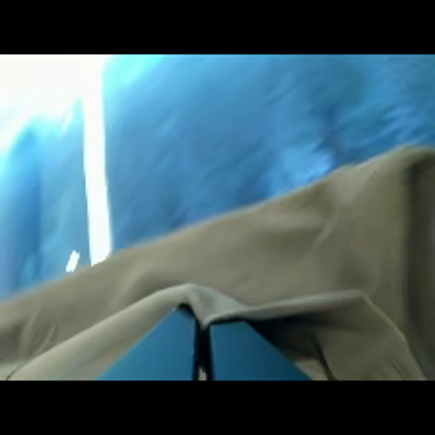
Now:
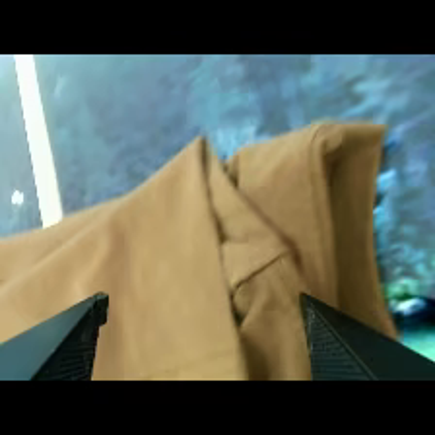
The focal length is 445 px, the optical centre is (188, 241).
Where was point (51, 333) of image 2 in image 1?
on the gripper
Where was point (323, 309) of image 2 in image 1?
on the gripper
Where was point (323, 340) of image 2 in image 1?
on the gripper
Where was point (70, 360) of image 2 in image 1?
on the gripper
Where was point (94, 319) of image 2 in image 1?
on the gripper
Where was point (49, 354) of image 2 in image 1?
on the gripper
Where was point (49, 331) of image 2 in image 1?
on the gripper
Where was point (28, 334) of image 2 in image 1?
on the gripper
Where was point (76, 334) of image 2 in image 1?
on the gripper
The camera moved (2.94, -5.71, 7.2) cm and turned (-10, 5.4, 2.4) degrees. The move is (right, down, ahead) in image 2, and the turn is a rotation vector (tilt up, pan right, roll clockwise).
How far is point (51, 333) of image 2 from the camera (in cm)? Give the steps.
Match in image 1: it moves with the camera, so can't triangulate
Estimated depth ≈ 12.5 cm
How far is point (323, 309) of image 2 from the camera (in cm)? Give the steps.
Match in image 1: it moves with the camera, so can't triangulate
Estimated depth ≈ 15.3 cm
